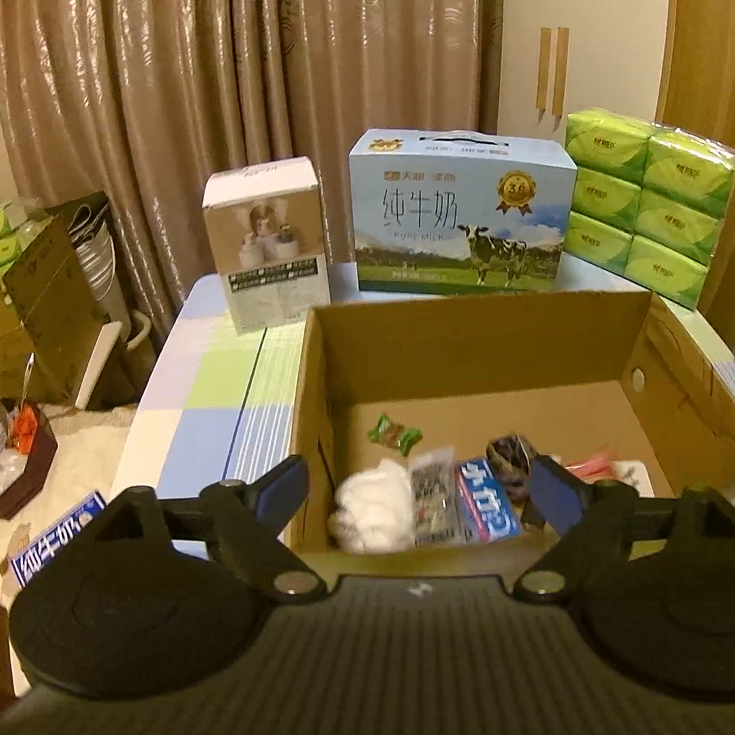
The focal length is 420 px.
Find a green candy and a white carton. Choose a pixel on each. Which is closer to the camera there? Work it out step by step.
Green candy: at (393, 433), depth ~ 40.8 cm
White carton: at (266, 249), depth ~ 45.8 cm
Comparison: 40.8 < 45.8
Answer: green candy
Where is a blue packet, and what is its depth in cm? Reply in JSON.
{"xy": [484, 506], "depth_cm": 32.6}
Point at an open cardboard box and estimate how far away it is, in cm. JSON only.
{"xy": [544, 351], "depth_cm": 41.8}
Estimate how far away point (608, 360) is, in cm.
44.1
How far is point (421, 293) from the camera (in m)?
0.588
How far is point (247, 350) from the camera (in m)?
0.504
